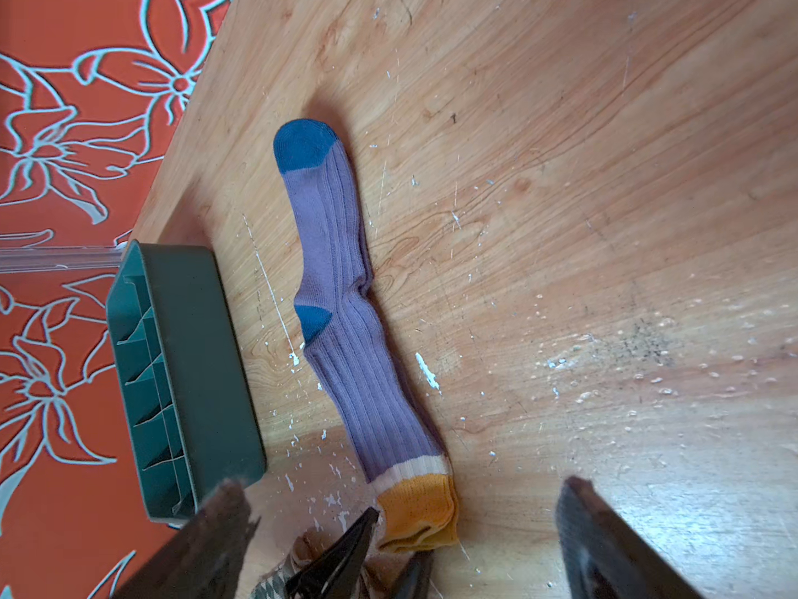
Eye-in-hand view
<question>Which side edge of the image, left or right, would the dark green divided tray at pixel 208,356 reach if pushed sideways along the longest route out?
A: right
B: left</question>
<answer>A</answer>
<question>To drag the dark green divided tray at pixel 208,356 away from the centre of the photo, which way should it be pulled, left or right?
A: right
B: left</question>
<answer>B</answer>
